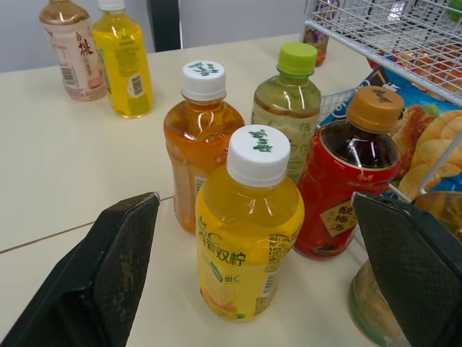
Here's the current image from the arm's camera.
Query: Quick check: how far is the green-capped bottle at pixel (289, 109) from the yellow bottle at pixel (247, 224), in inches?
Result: 4.9in or so.
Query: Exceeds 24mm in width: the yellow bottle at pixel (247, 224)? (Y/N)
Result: Y.
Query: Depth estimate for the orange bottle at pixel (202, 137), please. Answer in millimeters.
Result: It's roughly 202mm from the lens.
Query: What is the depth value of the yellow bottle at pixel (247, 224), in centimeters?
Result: About 14.6cm from the camera.
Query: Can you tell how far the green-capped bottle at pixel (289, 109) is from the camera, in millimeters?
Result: About 235mm from the camera.
